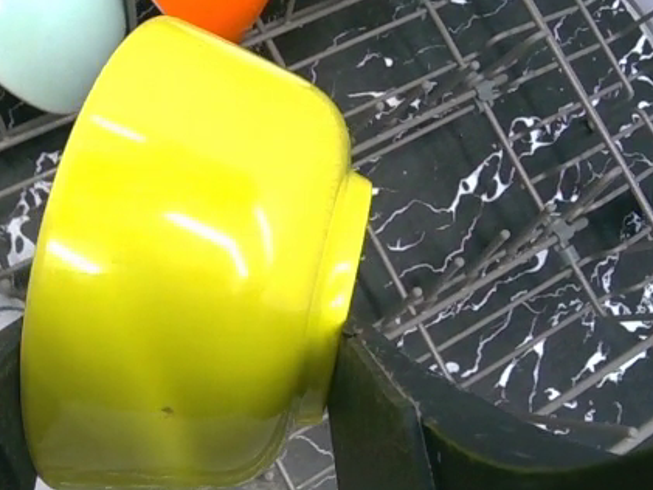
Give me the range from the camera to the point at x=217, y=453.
Around 12.5 centimetres.
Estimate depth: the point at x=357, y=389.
Around 11.8 centimetres.
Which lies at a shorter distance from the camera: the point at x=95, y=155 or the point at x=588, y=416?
The point at x=95, y=155.
